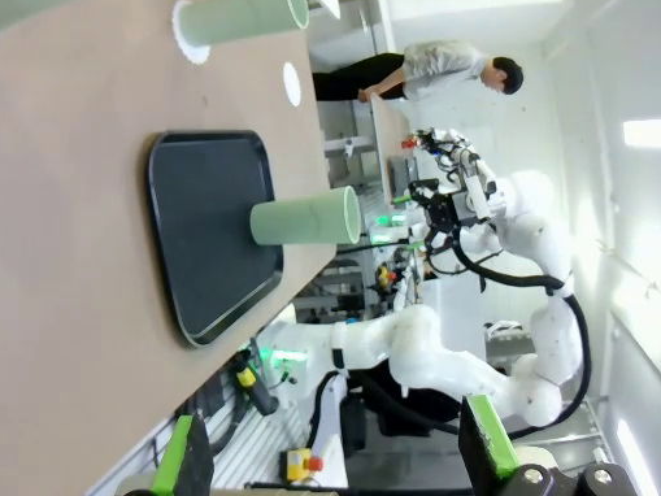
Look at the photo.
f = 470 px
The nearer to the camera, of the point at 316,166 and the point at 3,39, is the point at 3,39.
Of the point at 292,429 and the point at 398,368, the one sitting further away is the point at 292,429.
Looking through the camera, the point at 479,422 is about 11.5 centimetres away.
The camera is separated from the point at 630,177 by 321.6 centimetres.
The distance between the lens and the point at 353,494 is 74.2 centimetres.
